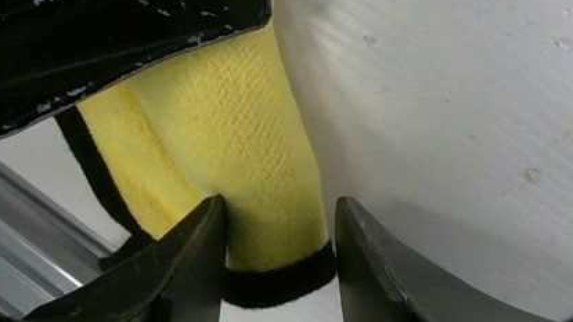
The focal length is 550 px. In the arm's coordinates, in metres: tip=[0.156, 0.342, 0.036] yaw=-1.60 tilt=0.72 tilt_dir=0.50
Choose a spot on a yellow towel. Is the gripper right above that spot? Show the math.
Yellow towel: pixel (205, 125)
Where the gripper would land: (287, 202)
Gap right in the picture ~ -0.021 m
Gap up in the picture ~ 0.022 m
Picture right, in the arm's axes = (cos(yaw), sin(yaw)) = (cos(-1.60), sin(-1.60)) = (-0.029, -1.000)
Picture up, in the arm's axes = (-sin(yaw), cos(yaw)) = (1.000, -0.029)
Move = gap right * picture right + gap up * picture up = -0.021 * (-0.029, -1.000) + 0.022 * (1.000, -0.029) = (0.023, 0.020) m
Target = tip + move = (0.156, 0.342) + (0.023, 0.020) = (0.179, 0.362) m
Length of the move = sqrt(0.023**2 + 0.020**2) = 0.030 m
Lined up (within 0.02 m)? 0.030 >= 0.02, so no
